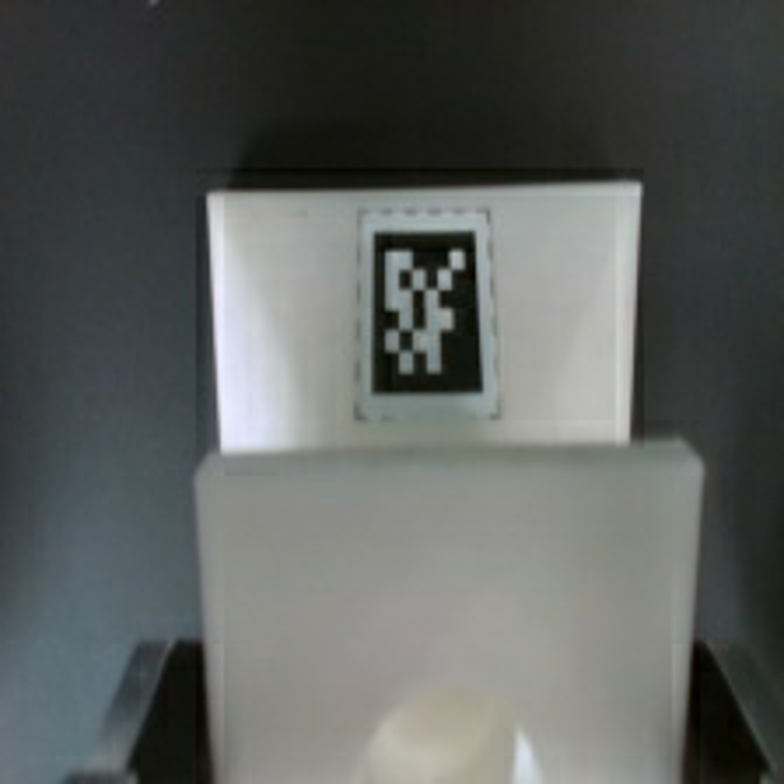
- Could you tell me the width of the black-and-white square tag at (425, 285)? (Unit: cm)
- roughly 2.6 cm
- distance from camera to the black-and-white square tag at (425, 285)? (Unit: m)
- roughly 0.108 m
